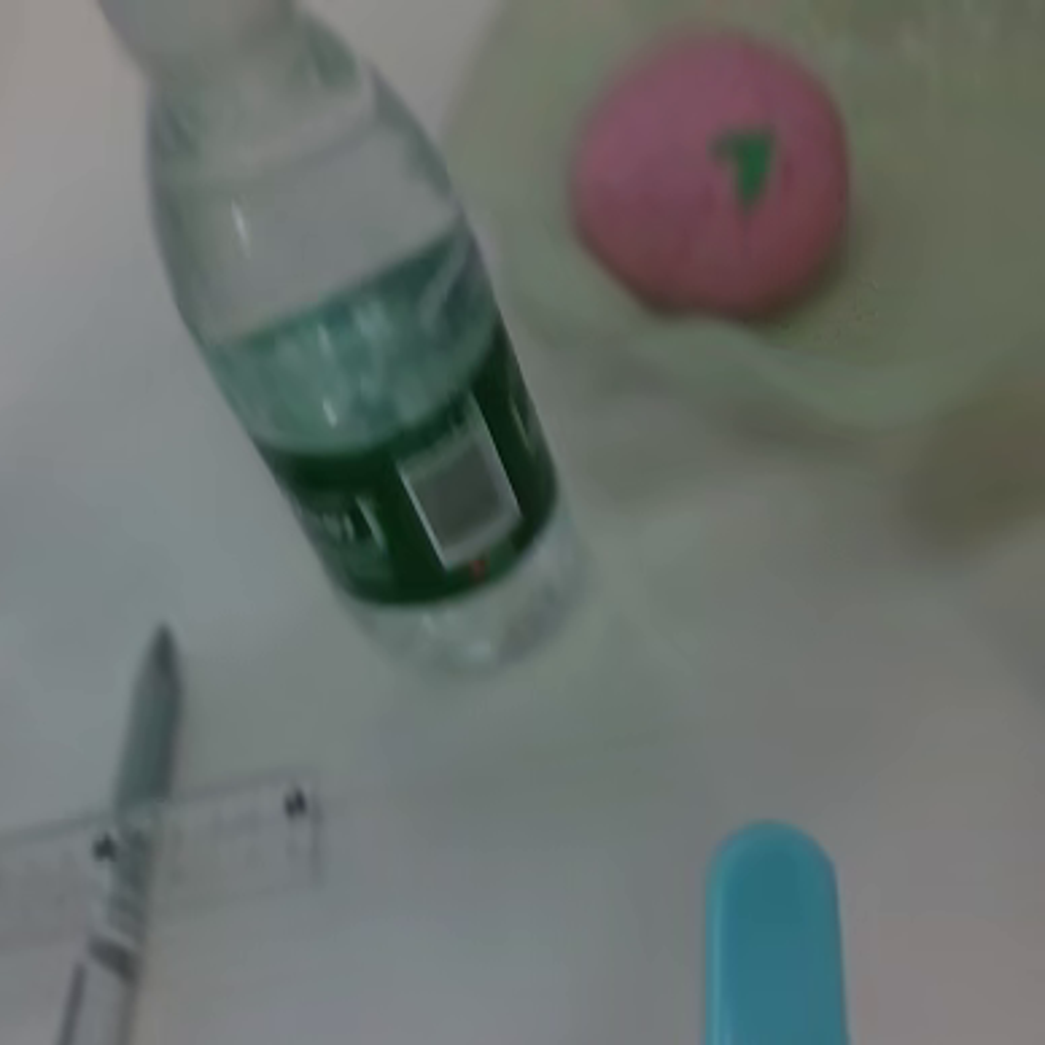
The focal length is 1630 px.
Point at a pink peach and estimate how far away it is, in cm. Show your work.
Position in the image: (709, 168)
Opposite edges: (575, 157), (848, 188)
Apparent span = √((848 - 575)² + (188 - 157)²) = 275 px
Real span ≈ 6.5 cm
Distance = focal length · real span / apparent span = 1630 · 6.5 / 275 = 38.5 cm
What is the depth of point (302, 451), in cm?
32.8
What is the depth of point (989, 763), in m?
0.33
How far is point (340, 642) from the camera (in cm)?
40.7
